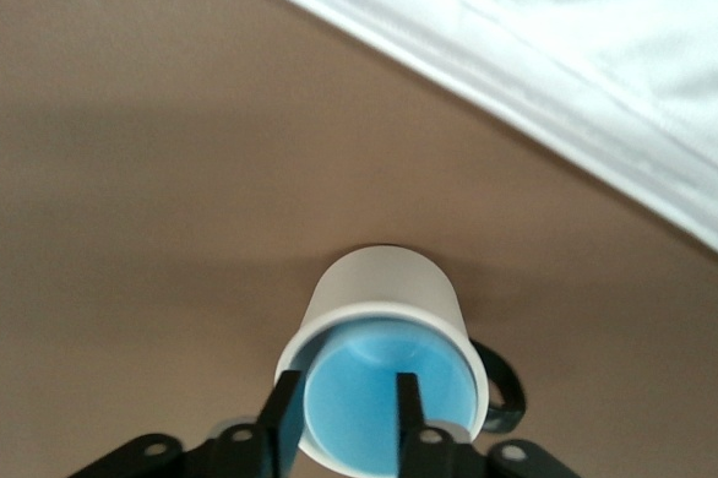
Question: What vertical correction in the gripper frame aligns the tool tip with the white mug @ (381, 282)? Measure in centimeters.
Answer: Up: 3.4 centimeters

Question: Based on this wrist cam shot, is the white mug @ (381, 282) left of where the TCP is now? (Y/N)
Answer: N

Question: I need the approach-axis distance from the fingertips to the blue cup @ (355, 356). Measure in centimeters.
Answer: Approximately 4.8 centimeters

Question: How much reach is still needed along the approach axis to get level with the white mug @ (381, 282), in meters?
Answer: Approximately 0.060 meters

